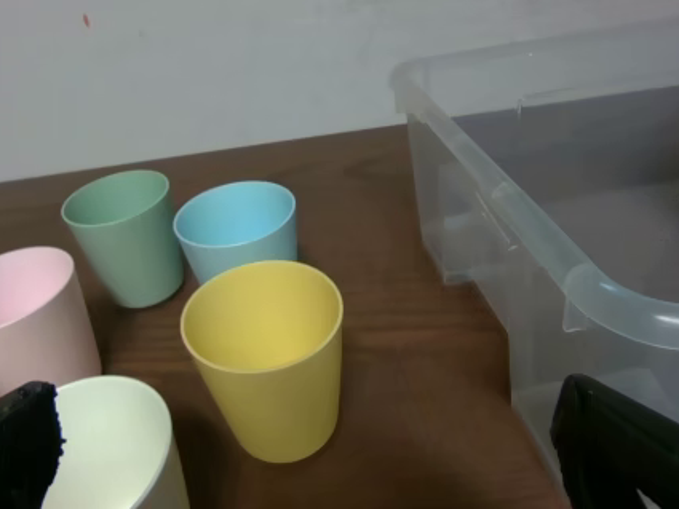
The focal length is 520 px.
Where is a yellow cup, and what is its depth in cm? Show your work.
Pixel: (262, 316)
Edge pixels: (236, 268), (326, 439)
Span in pixels = √((326 - 236)² + (439 - 268)²) = 193 px
Real span ≈ 9.9 cm
Depth = focal length × real span / span in pixels = 520 × 9.9 / 193 = 26.7 cm
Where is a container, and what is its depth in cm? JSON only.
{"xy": [641, 300], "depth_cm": 14.8}
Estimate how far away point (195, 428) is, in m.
0.292
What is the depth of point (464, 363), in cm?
30.5
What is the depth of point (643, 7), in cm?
52.5
